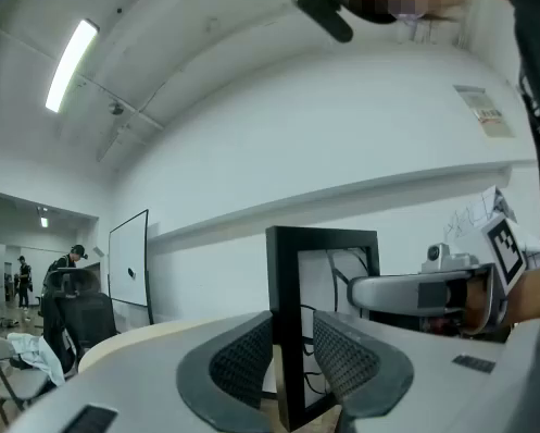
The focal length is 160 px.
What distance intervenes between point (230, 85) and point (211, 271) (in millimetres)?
1981

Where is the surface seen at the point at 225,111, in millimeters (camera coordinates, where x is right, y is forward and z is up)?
(-458, 1517, 1050)

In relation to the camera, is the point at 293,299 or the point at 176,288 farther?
the point at 176,288

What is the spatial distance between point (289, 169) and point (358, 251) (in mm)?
983

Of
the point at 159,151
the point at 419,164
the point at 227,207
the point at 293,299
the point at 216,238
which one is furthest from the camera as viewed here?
the point at 159,151

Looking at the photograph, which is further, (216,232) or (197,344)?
(216,232)

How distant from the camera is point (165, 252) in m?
1.609

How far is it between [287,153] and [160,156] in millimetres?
1712

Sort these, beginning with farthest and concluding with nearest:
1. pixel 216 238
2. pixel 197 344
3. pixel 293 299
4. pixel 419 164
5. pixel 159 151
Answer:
pixel 159 151 → pixel 216 238 → pixel 419 164 → pixel 293 299 → pixel 197 344

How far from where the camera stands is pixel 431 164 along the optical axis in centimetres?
68.2

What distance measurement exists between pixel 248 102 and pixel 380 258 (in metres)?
1.679

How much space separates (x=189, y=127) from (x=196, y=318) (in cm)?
198.0

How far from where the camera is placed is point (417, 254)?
726mm

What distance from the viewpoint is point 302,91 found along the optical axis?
1.189 meters

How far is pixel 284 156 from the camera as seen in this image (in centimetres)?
108.7

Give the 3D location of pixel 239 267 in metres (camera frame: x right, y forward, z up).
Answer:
(-0.234, 1.195, -0.376)

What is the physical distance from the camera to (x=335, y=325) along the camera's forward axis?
7.7 centimetres

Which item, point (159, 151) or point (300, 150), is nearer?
point (300, 150)

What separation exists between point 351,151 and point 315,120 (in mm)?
371

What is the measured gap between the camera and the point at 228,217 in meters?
1.221

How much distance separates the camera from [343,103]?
1.010 m

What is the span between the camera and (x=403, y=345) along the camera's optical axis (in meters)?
0.047

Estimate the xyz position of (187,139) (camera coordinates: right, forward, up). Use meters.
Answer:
(-0.904, 1.665, 0.841)
